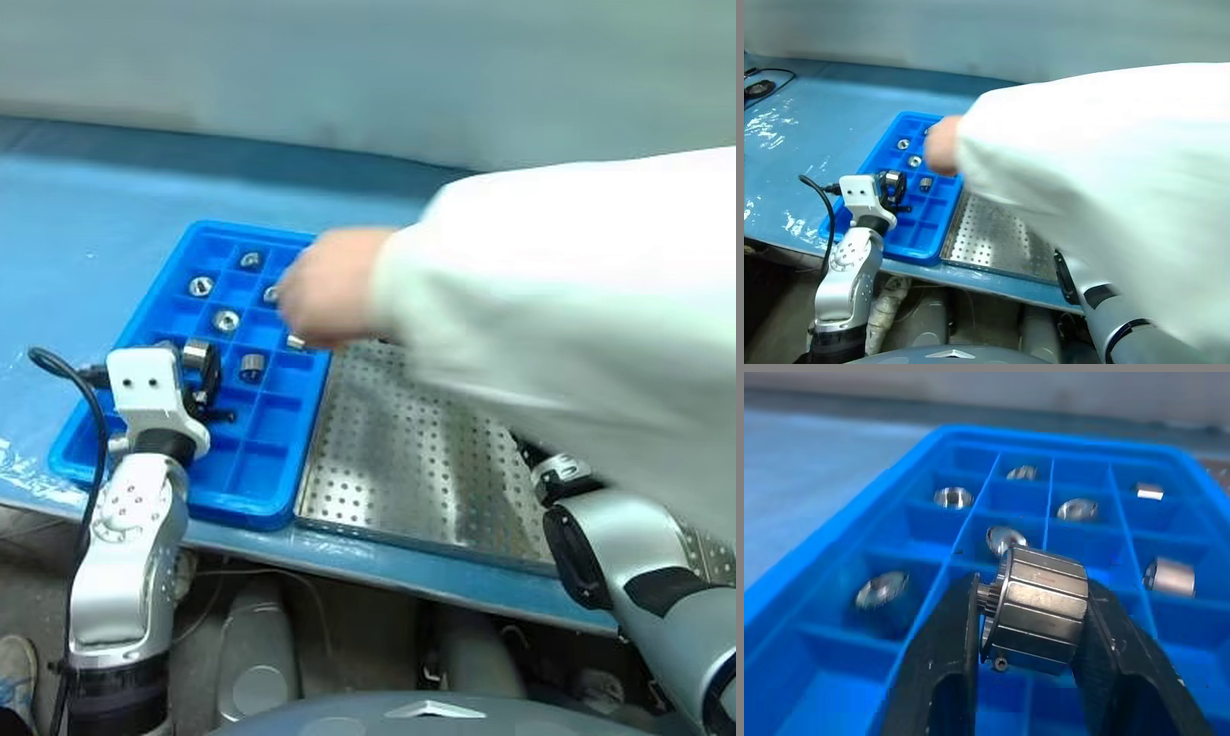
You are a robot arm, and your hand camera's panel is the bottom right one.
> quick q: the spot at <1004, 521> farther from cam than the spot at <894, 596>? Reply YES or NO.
YES
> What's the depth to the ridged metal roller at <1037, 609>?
7.6 cm
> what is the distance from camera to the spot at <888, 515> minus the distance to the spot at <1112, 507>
-3.7 cm
